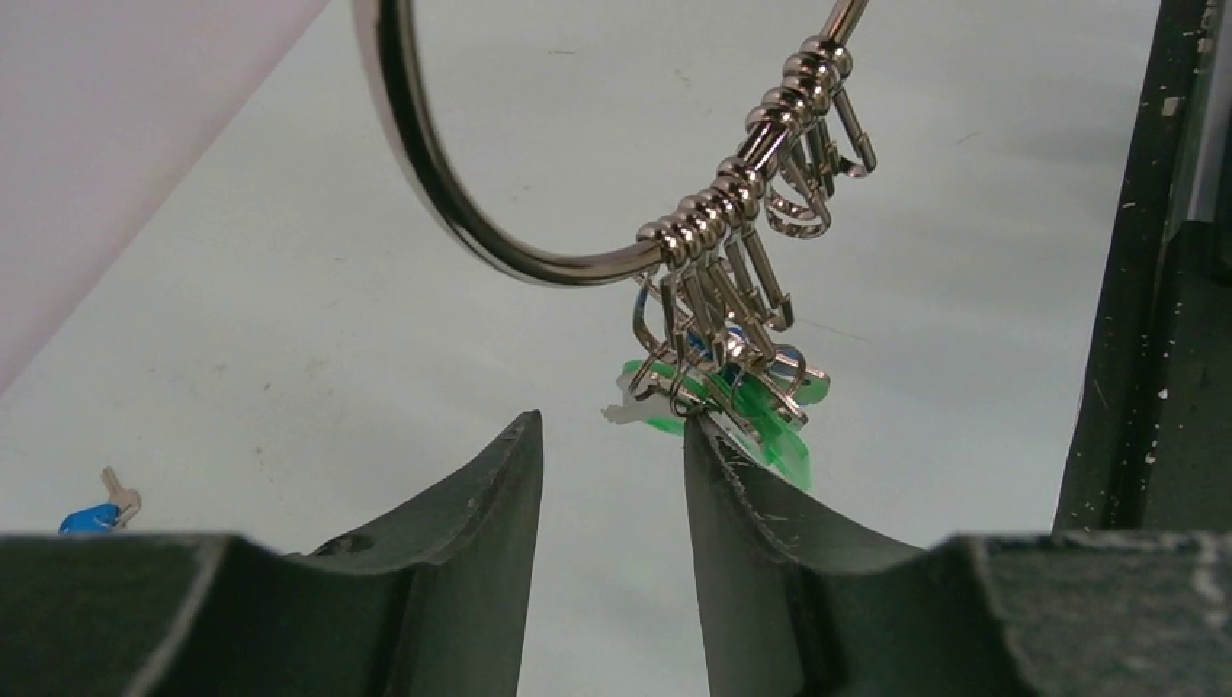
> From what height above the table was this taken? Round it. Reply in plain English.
It's 0.32 metres up.
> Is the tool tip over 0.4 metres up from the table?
Nope.
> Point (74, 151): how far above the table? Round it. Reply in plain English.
It's 0.07 metres up.
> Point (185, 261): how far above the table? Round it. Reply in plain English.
Its height is 0.00 metres.
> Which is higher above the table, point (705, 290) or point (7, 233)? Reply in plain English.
Point (705, 290) is higher.
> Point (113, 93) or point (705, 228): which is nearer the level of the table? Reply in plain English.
It's point (113, 93).
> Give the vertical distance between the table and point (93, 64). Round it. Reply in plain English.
It's 0.10 metres up.
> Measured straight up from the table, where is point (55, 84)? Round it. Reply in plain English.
Its height is 0.11 metres.
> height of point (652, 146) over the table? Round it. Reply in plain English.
Its height is 0.00 metres.
